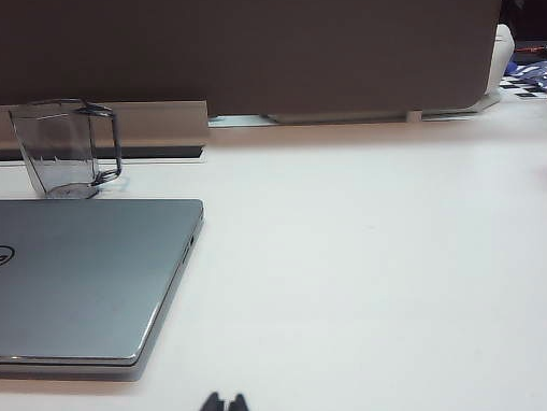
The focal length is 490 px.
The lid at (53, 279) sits 38.3 cm from the camera.
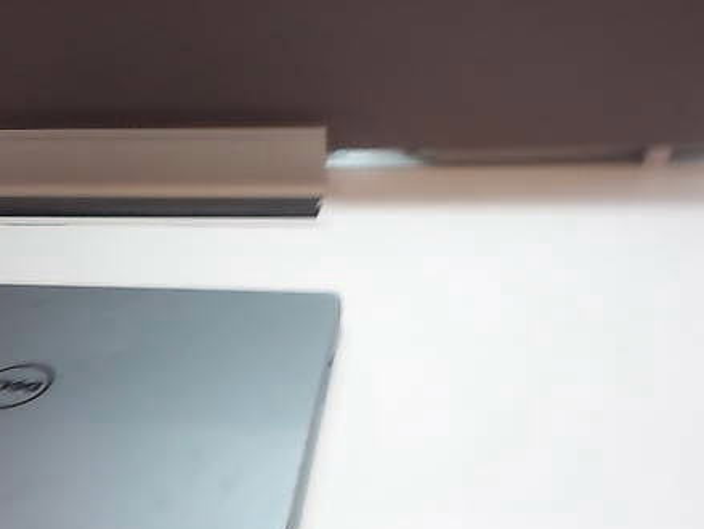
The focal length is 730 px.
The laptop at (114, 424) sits 34.7 cm from the camera.
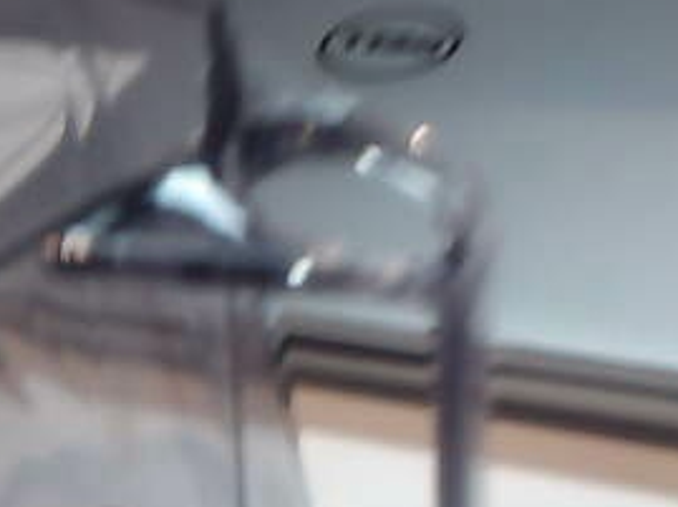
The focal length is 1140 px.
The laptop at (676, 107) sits 26.9 cm from the camera.
